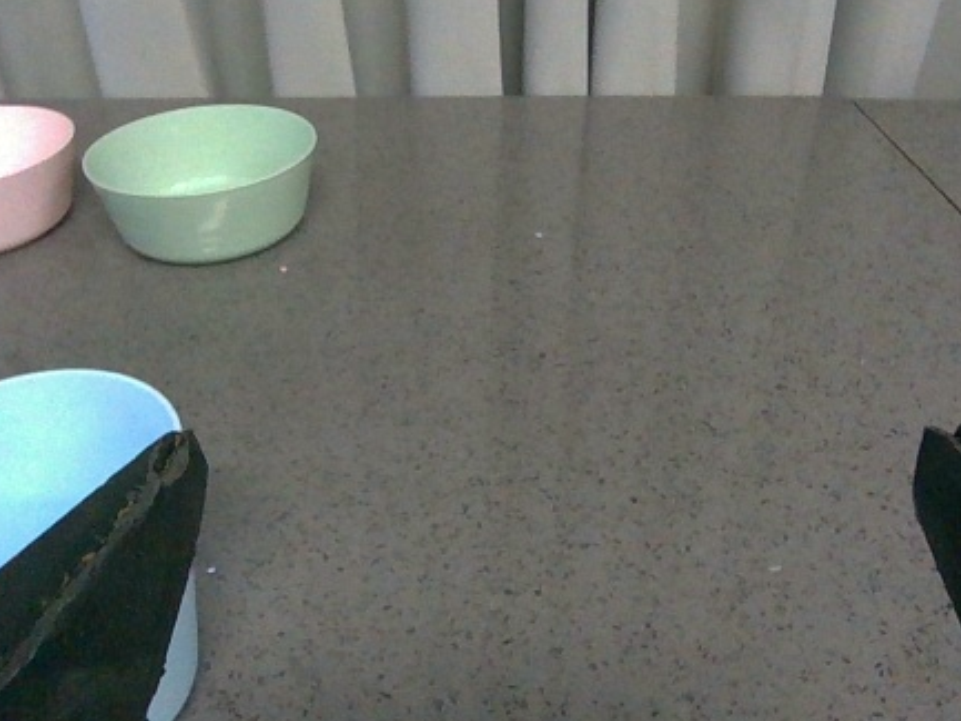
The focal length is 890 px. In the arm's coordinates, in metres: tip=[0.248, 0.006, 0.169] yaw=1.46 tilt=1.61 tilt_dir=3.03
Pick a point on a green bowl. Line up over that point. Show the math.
Green bowl: at (169, 205)
Where the gripper would land: below the picture
Offset right in the picture ~ -0.151 m
Offset up in the picture ~ 0.296 m
Picture right, in the arm's axes = (cos(yaw), sin(yaw)) = (cos(1.46), sin(1.46)) = (0.111, 0.994)
Picture up, in the arm's axes = (-sin(yaw), cos(yaw)) = (-0.994, 0.111)
Move = offset right * picture right + offset up * picture up = -0.151 * (0.111, 0.994) + 0.296 * (-0.994, 0.111) = (-0.311, -0.117) m
Target = tip + move = (0.248, 0.006) + (-0.311, -0.117) = (-0.063, -0.111) m
Distance to move = sqrt((-0.311)**2 + (-0.117)**2) = 0.332 m
Lined up to begin with (within 0.02 m)? 0.332 >= 0.02, so no
